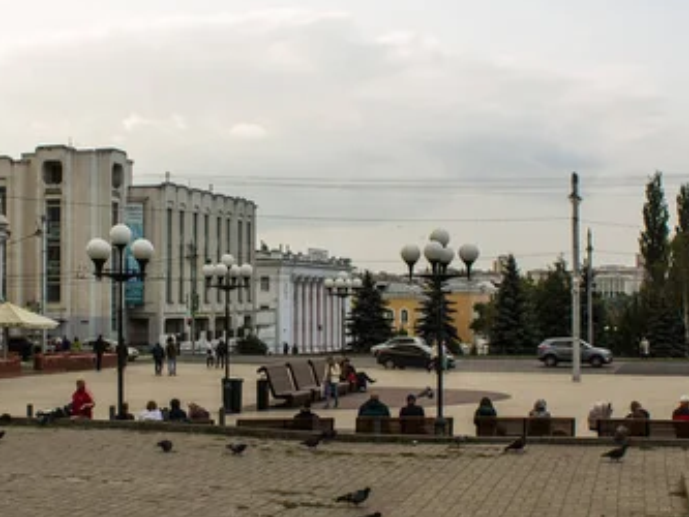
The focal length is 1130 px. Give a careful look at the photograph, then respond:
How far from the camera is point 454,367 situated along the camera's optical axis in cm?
4468

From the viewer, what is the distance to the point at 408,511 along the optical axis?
489 inches

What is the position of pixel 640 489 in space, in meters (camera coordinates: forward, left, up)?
(13.91, -3.57, -2.79)

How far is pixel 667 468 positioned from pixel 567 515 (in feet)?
12.9

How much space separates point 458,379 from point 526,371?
20.2 ft

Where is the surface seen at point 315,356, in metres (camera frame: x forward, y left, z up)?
(54.25, 1.40, -4.73)

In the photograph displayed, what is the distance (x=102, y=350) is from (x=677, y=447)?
2976 cm

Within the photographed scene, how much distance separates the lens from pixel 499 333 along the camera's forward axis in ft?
231

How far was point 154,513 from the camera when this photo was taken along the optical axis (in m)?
12.3

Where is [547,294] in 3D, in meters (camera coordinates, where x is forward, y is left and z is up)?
(75.98, -13.43, -2.41)

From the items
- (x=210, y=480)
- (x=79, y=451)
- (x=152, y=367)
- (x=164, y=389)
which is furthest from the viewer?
(x=152, y=367)

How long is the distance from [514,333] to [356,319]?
10377 mm

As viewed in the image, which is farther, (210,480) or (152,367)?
(152,367)

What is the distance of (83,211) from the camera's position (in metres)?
71.1

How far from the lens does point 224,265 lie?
3433cm

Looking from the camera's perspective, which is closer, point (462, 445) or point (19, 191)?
point (462, 445)

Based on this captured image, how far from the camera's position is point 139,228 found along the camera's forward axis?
75.4 metres

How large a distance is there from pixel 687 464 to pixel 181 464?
706 centimetres

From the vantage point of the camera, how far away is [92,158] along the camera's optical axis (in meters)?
70.7

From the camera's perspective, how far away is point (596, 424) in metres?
18.9

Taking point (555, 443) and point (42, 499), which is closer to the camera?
point (42, 499)

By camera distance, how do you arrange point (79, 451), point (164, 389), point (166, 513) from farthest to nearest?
point (164, 389)
point (79, 451)
point (166, 513)

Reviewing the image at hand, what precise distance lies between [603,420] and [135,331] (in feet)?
202
